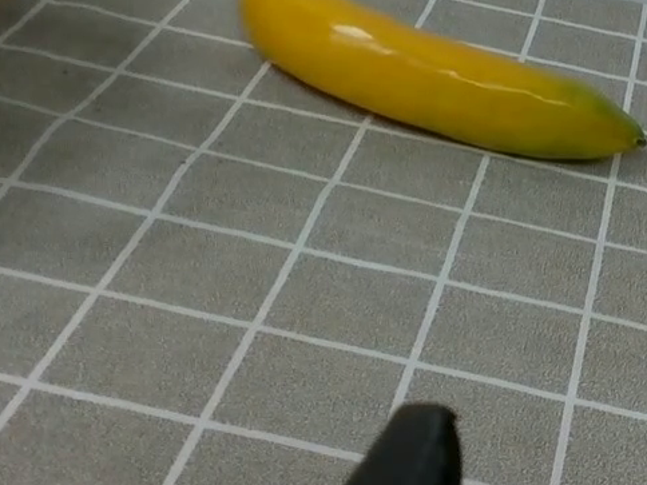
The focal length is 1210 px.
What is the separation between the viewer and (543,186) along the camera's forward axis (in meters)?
0.450

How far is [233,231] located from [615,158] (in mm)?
154

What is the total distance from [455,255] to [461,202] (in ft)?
0.105

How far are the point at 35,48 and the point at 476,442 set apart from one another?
26.8cm

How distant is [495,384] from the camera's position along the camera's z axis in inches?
14.40

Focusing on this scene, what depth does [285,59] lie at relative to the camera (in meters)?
0.493

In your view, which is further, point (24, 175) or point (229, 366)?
point (24, 175)

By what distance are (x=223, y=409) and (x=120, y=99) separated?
0.570 ft

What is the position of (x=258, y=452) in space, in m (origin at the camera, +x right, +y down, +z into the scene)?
(-0.017, 0.057, 0.344)

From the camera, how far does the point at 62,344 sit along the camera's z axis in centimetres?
37.8

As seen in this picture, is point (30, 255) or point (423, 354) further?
point (30, 255)

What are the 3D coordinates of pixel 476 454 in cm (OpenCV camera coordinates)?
(4.3, 6.0, 34.3)

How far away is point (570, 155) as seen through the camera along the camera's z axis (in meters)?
0.457

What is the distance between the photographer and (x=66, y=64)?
50.6 centimetres

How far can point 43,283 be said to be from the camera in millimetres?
399

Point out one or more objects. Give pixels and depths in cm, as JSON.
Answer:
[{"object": "banana", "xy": [433, 66], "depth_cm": 45.9}]

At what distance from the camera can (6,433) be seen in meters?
0.350

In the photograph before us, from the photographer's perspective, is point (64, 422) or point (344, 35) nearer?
point (64, 422)
